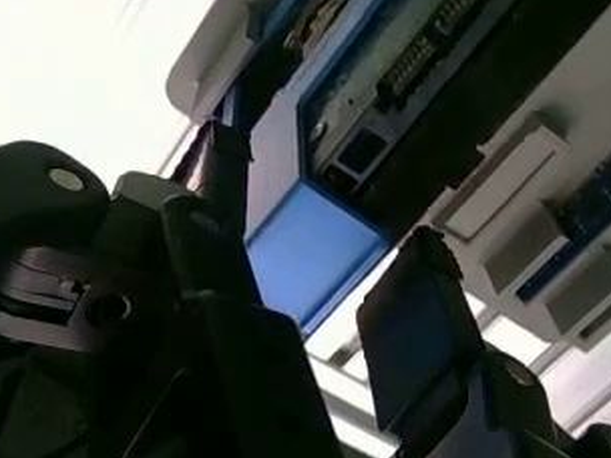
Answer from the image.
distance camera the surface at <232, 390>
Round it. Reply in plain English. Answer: The picture puts the surface at <232, 390> at a depth of 3 inches.
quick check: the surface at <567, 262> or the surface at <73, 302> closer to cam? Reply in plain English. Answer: When the surface at <567, 262> and the surface at <73, 302> are compared by distance to the camera, the closer is the surface at <73, 302>.
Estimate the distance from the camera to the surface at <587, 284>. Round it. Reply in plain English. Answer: The distance between the lens and the surface at <587, 284> is 13 inches.
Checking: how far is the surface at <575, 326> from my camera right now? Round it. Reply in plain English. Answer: The surface at <575, 326> appears at a camera distance of 13 inches.
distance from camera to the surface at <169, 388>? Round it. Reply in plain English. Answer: Looking through the camera, the surface at <169, 388> is about 4 inches away.
